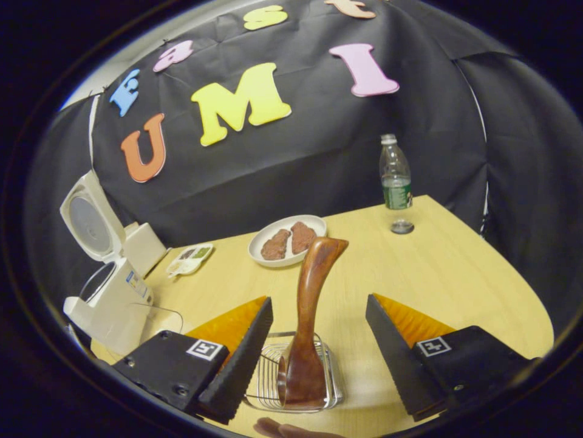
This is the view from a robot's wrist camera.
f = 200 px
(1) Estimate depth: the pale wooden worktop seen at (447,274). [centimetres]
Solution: 22.2 centimetres
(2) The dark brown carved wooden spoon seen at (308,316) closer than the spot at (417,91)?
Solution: Yes
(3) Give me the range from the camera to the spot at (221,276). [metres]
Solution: 0.429 metres
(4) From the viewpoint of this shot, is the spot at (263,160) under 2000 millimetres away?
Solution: Yes
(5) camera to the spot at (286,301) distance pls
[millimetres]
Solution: 302 millimetres
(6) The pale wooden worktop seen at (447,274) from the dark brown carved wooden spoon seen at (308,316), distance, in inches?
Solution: 9.8 inches
